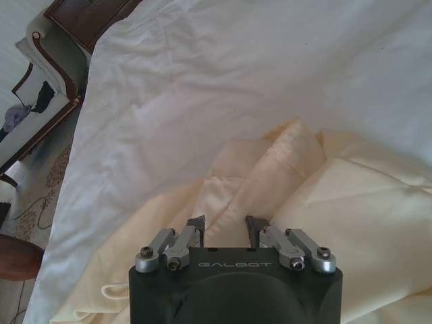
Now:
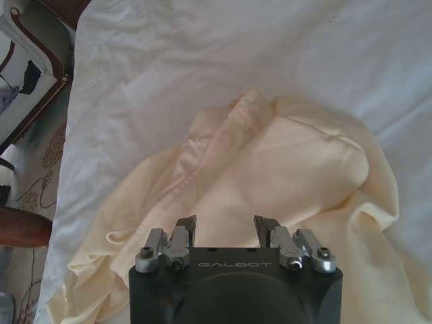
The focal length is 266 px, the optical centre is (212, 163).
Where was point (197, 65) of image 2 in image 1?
[219, 90]
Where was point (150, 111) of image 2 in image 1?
[164, 138]
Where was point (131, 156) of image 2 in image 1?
[138, 187]
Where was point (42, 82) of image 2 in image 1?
[55, 102]
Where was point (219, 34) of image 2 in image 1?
[244, 59]
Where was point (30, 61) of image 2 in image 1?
[45, 82]
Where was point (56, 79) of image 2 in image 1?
[68, 100]
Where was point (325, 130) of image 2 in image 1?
[402, 179]
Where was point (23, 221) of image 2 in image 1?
[12, 250]
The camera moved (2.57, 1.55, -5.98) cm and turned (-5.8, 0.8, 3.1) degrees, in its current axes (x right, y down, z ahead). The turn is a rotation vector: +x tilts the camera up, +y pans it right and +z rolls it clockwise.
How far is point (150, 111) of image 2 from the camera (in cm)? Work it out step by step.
Same point in image 1: (164, 138)
Lens distortion: small
Without the rotation = (164, 138) rotated by (5.8, -0.8, -3.1) degrees = (157, 113)
Disparity in x = 157 - 150 = 7 px, too small to triangulate
Depth by eye ~ 53.8 cm
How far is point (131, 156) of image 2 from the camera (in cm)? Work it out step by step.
Same point in image 1: (138, 187)
Lens distortion: small
Without the rotation = (138, 187) rotated by (5.8, -0.8, -3.1) degrees = (135, 164)
Disparity in y = 164 - 156 = 8 px, too small to triangulate
Depth by eye ~ 52.1 cm
